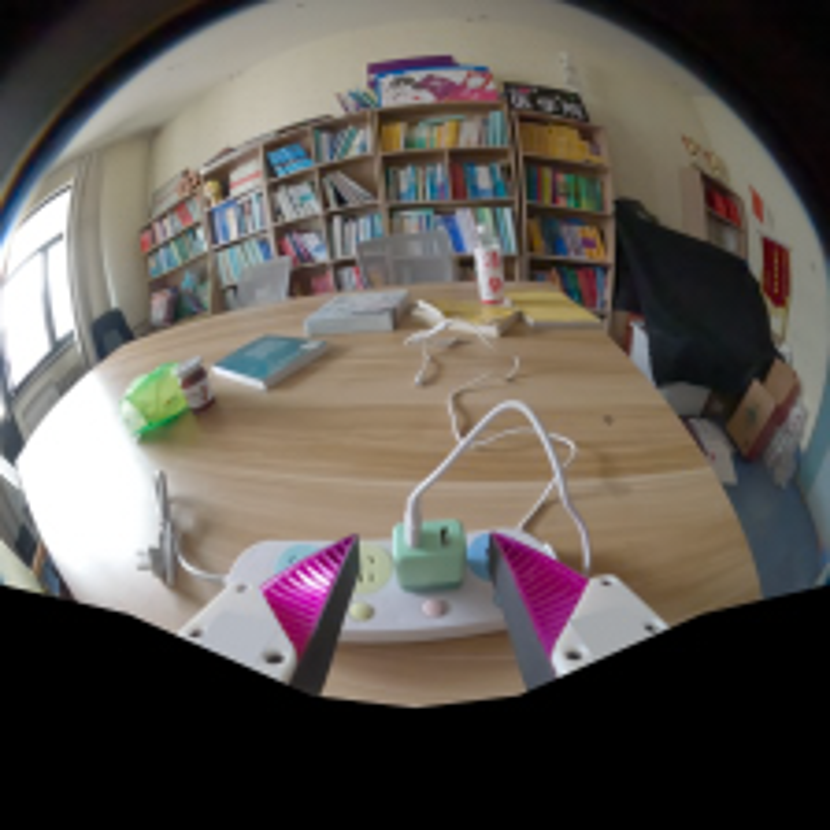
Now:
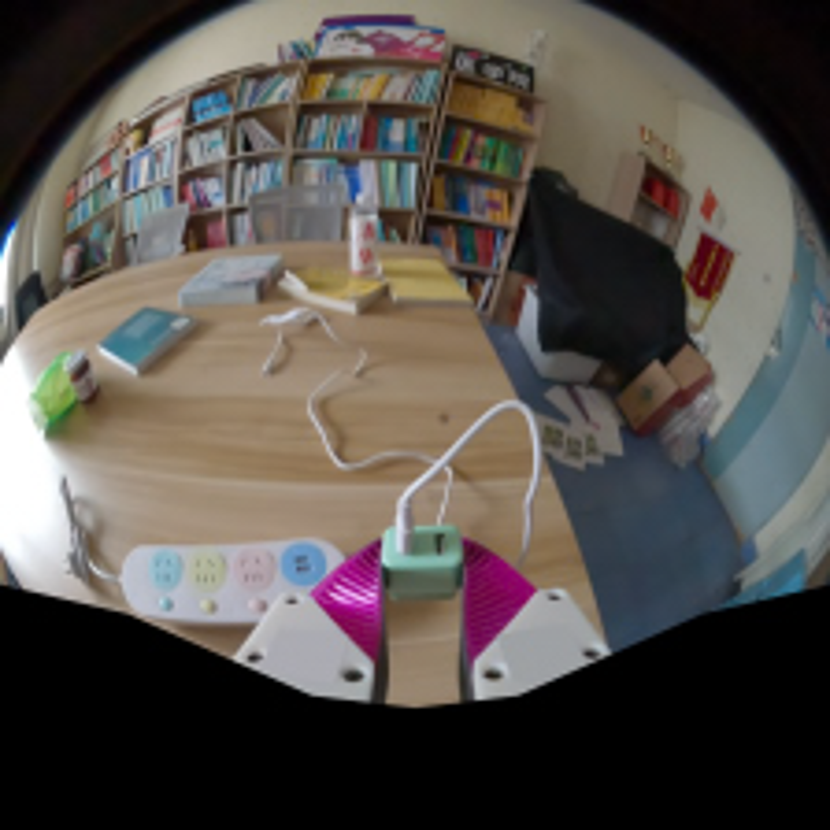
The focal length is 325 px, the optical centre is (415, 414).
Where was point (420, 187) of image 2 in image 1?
[517, 231]
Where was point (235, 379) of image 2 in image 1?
[383, 391]
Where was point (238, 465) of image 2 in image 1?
[397, 466]
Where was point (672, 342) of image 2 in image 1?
[765, 358]
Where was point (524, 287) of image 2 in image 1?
[631, 324]
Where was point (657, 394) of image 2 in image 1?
[760, 415]
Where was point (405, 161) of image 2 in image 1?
[498, 206]
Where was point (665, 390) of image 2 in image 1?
[765, 410]
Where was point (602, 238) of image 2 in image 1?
[689, 262]
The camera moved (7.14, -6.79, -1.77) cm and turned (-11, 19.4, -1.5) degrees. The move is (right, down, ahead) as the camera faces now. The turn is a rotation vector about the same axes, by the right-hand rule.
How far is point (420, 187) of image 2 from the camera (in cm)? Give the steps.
Same point in image 1: (517, 231)
Lens distortion: too large to triangulate
Depth ≈ 154.5 cm
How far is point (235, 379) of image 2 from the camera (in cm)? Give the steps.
Same point in image 1: (383, 391)
Lens distortion: too large to triangulate
Depth ≈ 41.6 cm
